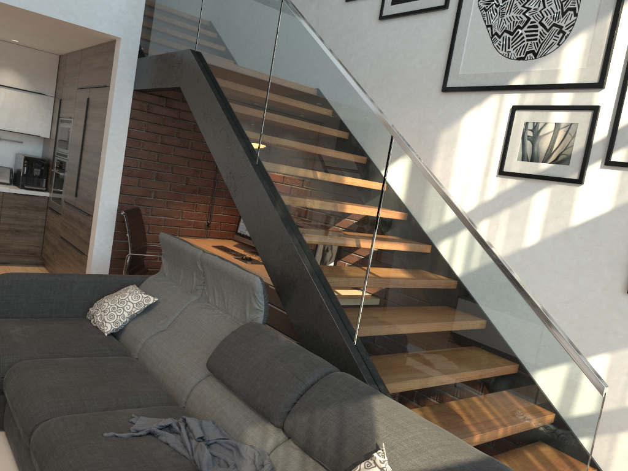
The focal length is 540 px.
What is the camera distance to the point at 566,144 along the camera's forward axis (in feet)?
9.54

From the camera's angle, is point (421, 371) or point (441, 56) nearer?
point (421, 371)

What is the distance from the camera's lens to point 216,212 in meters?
5.42

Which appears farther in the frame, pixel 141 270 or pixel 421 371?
pixel 141 270

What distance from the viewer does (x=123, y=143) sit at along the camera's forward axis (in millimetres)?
4744

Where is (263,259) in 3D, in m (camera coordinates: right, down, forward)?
(-0.28, 0.13, 2.96)

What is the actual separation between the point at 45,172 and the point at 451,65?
15.6ft

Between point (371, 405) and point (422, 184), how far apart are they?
88 centimetres

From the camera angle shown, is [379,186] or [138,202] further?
[138,202]

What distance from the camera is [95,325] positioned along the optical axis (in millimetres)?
3313

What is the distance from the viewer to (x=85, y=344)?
2.99 metres

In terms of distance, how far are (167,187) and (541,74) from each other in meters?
3.36

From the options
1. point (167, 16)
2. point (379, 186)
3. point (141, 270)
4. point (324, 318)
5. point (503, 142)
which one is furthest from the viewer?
point (141, 270)

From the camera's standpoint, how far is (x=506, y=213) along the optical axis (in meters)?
3.18

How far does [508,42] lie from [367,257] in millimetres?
1746

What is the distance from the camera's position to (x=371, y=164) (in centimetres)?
242

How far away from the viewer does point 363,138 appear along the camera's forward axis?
247 cm

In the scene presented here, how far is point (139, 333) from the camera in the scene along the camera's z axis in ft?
10.4

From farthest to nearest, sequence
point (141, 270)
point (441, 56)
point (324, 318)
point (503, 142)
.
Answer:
1. point (141, 270)
2. point (441, 56)
3. point (503, 142)
4. point (324, 318)

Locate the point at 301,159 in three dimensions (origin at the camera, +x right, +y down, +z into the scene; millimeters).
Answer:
(-65, -397, 2829)

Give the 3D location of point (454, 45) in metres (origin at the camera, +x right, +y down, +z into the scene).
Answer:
(0.91, -1.23, 3.53)

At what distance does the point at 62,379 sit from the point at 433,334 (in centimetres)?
169

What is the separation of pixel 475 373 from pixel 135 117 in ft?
12.7
